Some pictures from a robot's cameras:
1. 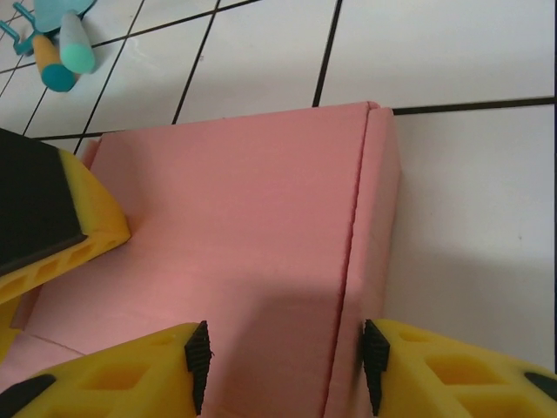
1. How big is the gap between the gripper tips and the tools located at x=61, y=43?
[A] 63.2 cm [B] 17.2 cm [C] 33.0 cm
C
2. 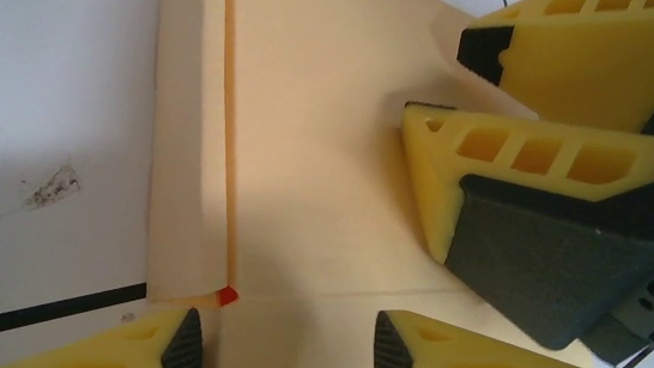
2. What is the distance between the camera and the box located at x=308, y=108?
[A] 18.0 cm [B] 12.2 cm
B
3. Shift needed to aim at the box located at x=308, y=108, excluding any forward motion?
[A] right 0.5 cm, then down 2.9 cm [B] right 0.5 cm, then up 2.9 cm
B
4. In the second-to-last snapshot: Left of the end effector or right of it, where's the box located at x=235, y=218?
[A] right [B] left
B
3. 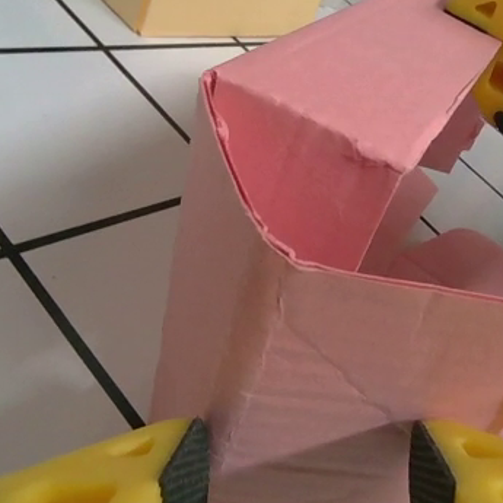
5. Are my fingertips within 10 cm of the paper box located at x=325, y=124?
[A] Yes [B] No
A
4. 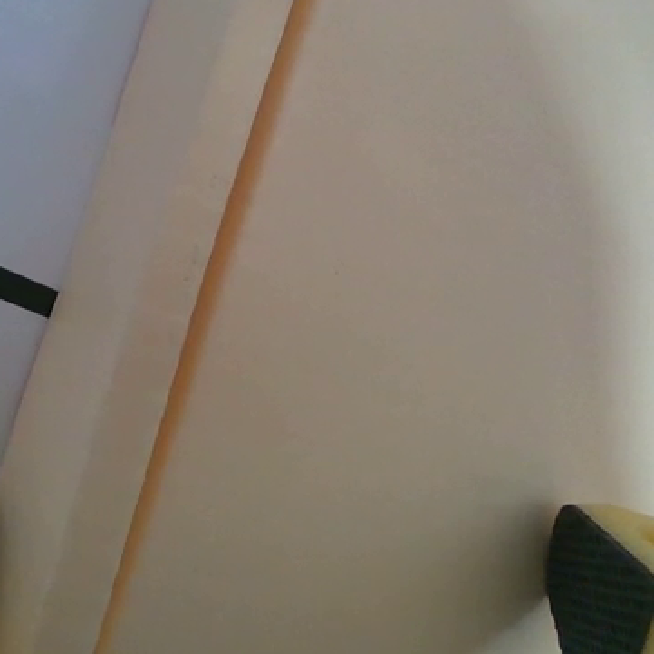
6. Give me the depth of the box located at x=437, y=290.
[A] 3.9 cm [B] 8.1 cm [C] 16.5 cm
B
